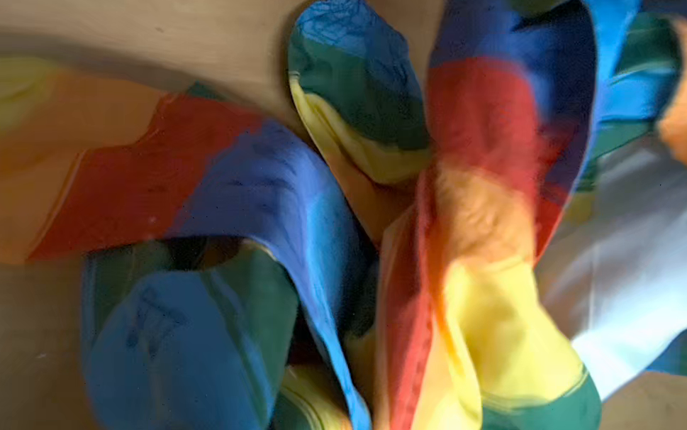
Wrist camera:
Query: Pixel <20, 18> is how far from the camera?
Result: It's roughly 235 millimetres from the lens.
Query: how far away is pixel <557, 128> from pixel <562, 113>
Result: roughly 7 millimetres
Query: Pixel <20, 18> to pixel <616, 8>, how far?
Result: It comes to 297 millimetres.
